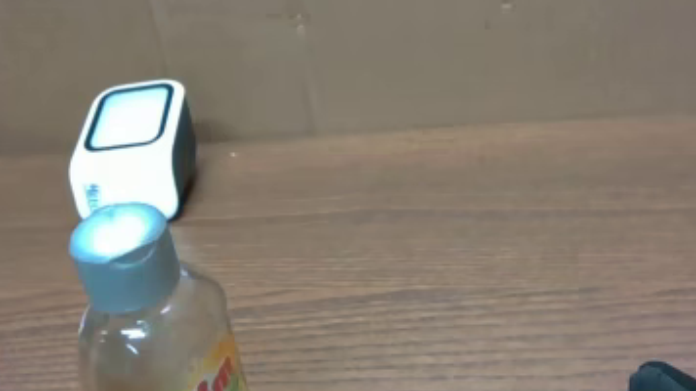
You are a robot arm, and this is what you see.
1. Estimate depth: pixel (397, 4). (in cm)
The z-distance from the camera to pixel (397, 4) is 58.0 cm.
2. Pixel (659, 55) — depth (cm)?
The camera is separated from pixel (659, 55) by 56.5 cm.
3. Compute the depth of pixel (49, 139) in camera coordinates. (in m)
The z-distance from the camera to pixel (49, 139) is 0.728 m.
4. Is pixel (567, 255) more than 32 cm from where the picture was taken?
Yes
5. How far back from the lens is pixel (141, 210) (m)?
The distance between the lens and pixel (141, 210) is 0.207 m.
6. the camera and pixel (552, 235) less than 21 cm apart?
No
